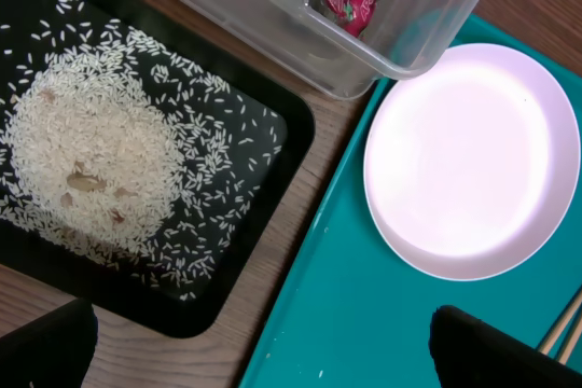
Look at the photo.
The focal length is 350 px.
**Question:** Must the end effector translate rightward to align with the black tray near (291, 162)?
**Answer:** yes

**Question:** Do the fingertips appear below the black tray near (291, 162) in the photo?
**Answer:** yes

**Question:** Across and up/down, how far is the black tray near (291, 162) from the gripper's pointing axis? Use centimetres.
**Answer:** right by 2.0 centimetres, down by 2.1 centimetres

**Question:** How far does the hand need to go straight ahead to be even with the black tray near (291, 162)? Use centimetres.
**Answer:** 17.5 centimetres

